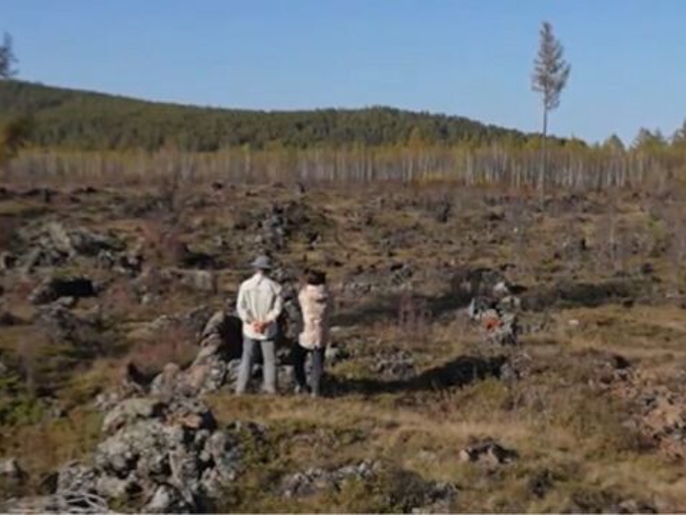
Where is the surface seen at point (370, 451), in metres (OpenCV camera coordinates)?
(0.27, 1.90, 10.70)

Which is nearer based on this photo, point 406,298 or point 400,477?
point 400,477

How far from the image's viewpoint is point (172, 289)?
24463mm

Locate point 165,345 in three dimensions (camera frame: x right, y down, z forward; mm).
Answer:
(-2706, 1337, 16537)

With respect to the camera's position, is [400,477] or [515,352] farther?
[515,352]

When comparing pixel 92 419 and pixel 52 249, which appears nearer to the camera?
pixel 92 419

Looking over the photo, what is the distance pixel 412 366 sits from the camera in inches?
572

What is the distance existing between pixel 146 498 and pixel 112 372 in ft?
21.1

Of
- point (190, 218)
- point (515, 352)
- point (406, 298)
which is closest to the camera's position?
point (515, 352)

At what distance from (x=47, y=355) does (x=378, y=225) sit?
3166 cm

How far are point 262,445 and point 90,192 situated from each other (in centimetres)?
5950

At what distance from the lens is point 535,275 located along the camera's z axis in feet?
93.3

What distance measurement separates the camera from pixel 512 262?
3158 cm

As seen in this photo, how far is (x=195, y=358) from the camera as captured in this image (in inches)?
595

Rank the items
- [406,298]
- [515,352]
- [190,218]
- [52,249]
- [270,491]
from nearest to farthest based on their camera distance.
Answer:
[270,491] → [515,352] → [406,298] → [52,249] → [190,218]

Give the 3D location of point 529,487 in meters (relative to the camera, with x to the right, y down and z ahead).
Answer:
(1.68, 2.07, 9.84)

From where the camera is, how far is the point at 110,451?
1013 cm

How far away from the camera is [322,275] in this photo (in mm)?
12826

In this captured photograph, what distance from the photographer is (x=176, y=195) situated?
59725 millimetres

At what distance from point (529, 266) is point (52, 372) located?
55.8ft

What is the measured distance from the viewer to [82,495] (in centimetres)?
906

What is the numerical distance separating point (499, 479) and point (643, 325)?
11.0 metres

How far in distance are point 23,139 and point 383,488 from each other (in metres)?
12.6
